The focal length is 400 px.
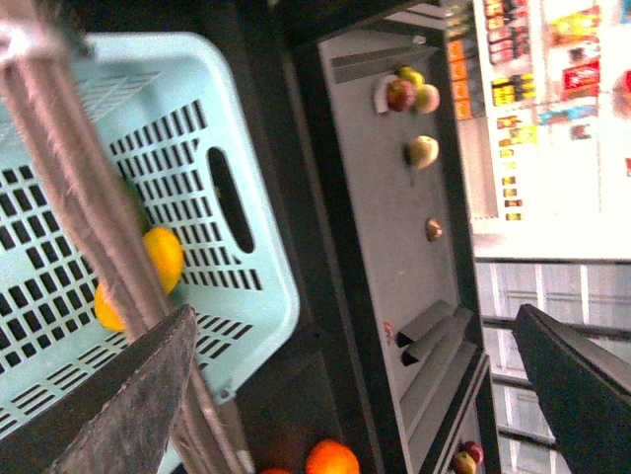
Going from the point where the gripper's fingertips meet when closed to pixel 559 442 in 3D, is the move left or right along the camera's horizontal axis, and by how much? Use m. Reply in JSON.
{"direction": "right", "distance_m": 0.044}

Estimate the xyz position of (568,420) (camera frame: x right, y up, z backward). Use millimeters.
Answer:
(54, -38, -83)

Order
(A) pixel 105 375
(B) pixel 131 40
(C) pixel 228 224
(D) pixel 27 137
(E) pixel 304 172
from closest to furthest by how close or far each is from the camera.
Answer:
(A) pixel 105 375 → (D) pixel 27 137 → (B) pixel 131 40 → (C) pixel 228 224 → (E) pixel 304 172

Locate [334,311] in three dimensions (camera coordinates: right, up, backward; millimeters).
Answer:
(35, -125, -719)

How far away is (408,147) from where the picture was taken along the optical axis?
1109mm

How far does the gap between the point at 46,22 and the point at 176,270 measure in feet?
1.06

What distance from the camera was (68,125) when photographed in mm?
135

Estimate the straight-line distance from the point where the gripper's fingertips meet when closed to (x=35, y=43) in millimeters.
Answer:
133

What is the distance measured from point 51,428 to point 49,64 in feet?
0.40

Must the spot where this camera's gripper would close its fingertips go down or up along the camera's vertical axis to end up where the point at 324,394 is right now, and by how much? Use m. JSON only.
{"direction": "down", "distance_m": 0.283}

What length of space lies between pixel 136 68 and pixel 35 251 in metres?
0.21

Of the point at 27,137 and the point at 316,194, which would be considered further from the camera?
the point at 316,194

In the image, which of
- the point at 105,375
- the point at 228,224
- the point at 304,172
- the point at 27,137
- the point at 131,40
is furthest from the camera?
the point at 304,172

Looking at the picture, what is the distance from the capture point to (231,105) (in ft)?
1.12

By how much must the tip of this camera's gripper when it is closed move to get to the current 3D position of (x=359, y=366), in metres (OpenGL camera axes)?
(0.077, -0.226, -0.674)

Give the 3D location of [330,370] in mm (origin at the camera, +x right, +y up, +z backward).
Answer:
(31, -252, -775)

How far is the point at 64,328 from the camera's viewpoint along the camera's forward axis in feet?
1.29

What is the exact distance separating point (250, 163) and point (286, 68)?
300 mm

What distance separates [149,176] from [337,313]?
423 millimetres

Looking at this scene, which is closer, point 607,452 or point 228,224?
point 607,452

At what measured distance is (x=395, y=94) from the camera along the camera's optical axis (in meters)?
0.96

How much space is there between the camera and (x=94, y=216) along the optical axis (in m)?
0.14

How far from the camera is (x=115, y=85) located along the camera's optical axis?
31.0 centimetres

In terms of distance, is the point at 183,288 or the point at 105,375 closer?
the point at 105,375

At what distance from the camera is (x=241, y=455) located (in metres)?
0.20

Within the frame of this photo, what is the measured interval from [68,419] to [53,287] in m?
0.39

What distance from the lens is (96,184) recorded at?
14.1cm
